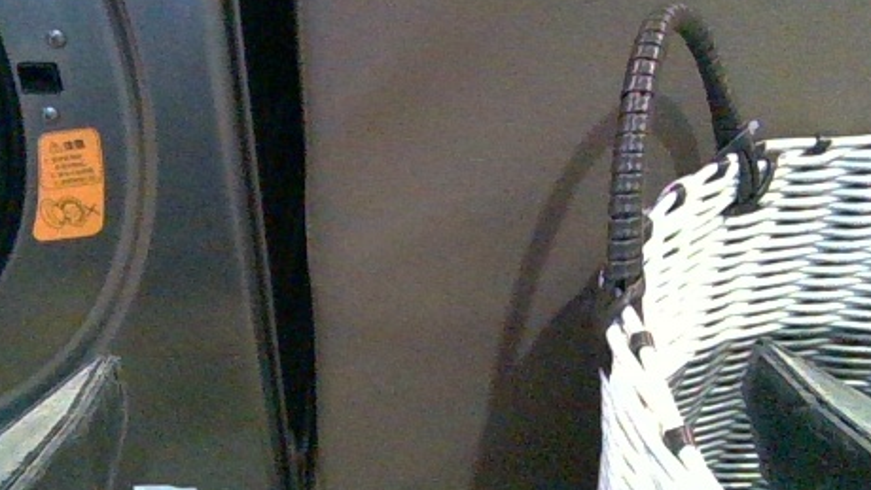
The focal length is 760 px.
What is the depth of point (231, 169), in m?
0.37
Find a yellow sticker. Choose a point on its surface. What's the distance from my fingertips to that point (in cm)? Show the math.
Where the fingertips would meet: pixel (413, 365), depth ~ 10.0 cm
Yellow sticker: pixel (71, 154), depth ~ 36.4 cm
Ahead = object depth - fingertip depth = 36.4 - 10.0 = 26.4 cm
Right of the fingertips ~ -14.5 cm
Down from the fingertips ~ -4.3 cm
Distance = sqrt(ahead**2 + right**2 + down**2) = sqrt(26.4**2 + (-14.5)**2 + (-4.3)**2) = 30.4 cm
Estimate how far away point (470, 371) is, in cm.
44.8
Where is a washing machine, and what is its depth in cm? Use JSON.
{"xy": [2, 159], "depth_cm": 36.8}
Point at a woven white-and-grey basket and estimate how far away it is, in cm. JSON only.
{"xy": [815, 245], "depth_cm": 38.6}
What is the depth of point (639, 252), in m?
0.24
